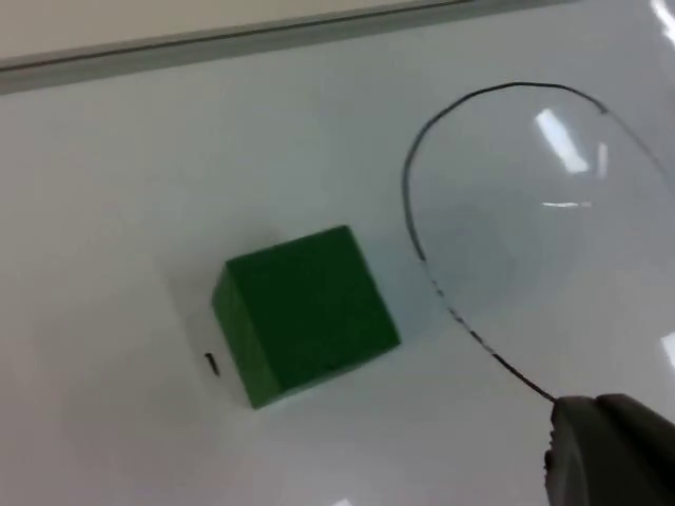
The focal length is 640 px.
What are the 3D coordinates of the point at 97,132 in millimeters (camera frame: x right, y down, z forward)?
(-108, -59, 289)

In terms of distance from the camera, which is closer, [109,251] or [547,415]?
[109,251]

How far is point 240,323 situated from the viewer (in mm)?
233

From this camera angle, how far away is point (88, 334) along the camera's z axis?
0.255 meters

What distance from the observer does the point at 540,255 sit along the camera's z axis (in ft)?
1.110

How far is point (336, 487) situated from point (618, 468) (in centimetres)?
18.7

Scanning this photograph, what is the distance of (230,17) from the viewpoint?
336 millimetres

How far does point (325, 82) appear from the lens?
33.8 cm

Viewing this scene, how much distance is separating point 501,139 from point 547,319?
10.5 cm

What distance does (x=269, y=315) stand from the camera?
22.3cm

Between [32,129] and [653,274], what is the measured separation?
0.319 metres

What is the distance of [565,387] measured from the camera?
31.3 centimetres

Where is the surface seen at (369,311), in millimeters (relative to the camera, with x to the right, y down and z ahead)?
(10, 17, 235)

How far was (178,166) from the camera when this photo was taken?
0.967 feet

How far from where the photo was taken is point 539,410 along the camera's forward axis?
0.304 meters

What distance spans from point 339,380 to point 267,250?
7.7 centimetres

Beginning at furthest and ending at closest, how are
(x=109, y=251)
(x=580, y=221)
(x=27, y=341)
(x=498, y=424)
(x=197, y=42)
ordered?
(x=580, y=221) > (x=197, y=42) > (x=498, y=424) > (x=109, y=251) > (x=27, y=341)

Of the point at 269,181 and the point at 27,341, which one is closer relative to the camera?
the point at 27,341

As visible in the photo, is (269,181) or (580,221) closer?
(269,181)

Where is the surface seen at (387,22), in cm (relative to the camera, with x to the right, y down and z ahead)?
(2.6, -13.7, 36.8)

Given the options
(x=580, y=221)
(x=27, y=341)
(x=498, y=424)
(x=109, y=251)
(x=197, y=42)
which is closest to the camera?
(x=27, y=341)

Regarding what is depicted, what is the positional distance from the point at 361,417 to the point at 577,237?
16.1 centimetres
